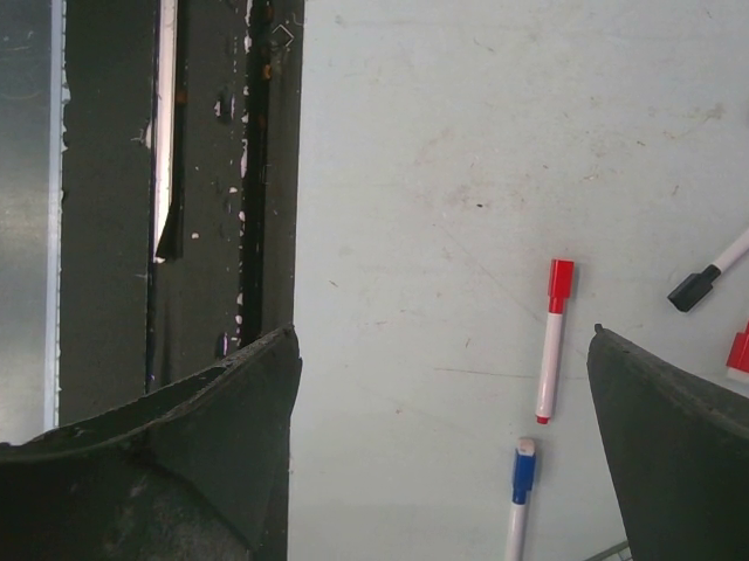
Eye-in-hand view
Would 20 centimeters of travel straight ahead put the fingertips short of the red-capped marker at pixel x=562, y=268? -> no
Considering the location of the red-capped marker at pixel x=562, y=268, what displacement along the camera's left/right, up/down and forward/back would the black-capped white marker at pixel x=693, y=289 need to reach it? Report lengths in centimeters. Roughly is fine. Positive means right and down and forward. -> -8, -1, 0
